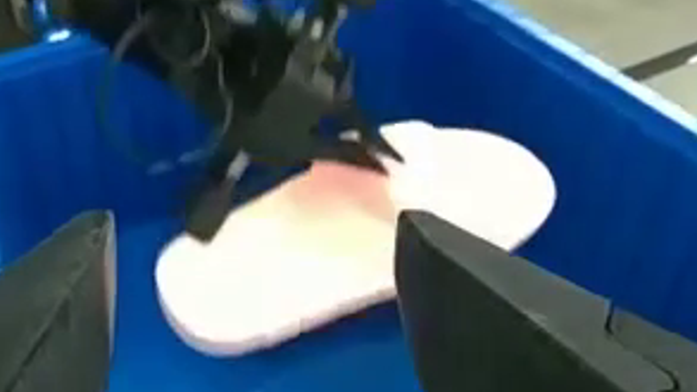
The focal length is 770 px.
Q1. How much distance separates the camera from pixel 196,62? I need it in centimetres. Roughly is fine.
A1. About 39 centimetres

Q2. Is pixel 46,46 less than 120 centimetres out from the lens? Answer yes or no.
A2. Yes

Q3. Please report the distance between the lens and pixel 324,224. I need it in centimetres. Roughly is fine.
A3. About 47 centimetres

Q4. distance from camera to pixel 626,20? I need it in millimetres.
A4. About 2713 millimetres

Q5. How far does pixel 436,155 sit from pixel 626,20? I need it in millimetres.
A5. About 2418 millimetres

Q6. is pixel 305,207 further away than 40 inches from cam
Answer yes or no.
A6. No

